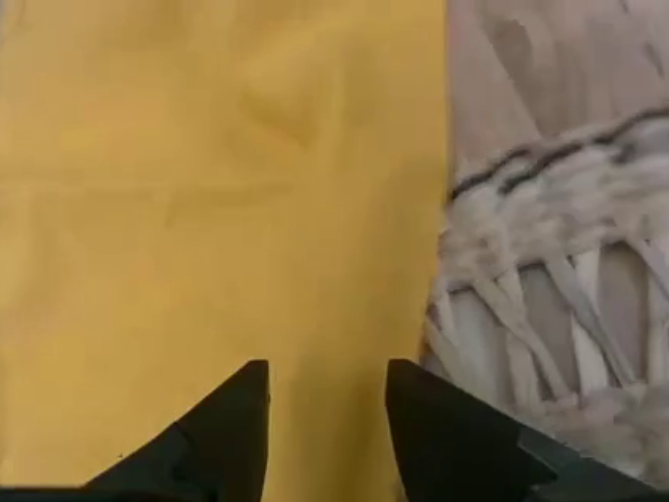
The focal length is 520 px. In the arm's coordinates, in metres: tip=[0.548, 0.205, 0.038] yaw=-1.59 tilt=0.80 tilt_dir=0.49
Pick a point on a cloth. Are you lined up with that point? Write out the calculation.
Cloth: pixel (170, 227)
Spot straight below the gripper: (369, 392)
Offset right in the image ≈ -0.064 m
Offset up in the image ≈ 0.058 m
Image right, in the arm's axes = (cos(yaw), sin(yaw)) = (cos(-1.59), sin(-1.59)) = (-0.019, -1.000)
Image up, in the arm's axes = (-sin(yaw), cos(yaw)) = (1.000, -0.019)
Move = offset right × image right + offset up × image up = -0.064 × (-0.019, -1.000) + 0.058 × (1.000, -0.019) = (0.059, 0.063) m
New position = tip + move = (0.548, 0.205) + (0.059, 0.063) = (0.607, 0.268) m
Length of the move = √(0.059² + 0.063²) = 0.086 m
Lined up (within 0.02 m)? 0.086 ≥ 0.02, so no
